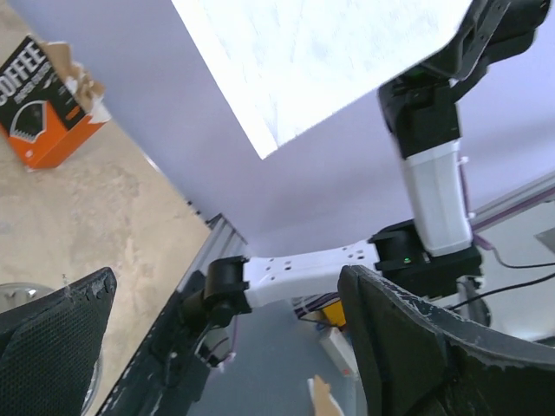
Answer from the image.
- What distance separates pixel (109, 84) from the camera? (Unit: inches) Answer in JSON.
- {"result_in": 29.9}
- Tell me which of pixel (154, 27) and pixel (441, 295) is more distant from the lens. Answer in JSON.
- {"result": "pixel (154, 27)"}
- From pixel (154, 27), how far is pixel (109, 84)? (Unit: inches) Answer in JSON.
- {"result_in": 6.3}
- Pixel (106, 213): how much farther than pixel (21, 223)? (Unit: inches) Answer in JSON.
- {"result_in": 5.1}
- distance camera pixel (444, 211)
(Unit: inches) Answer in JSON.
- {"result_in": 17.2}
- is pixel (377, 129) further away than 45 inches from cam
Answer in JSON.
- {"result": false}
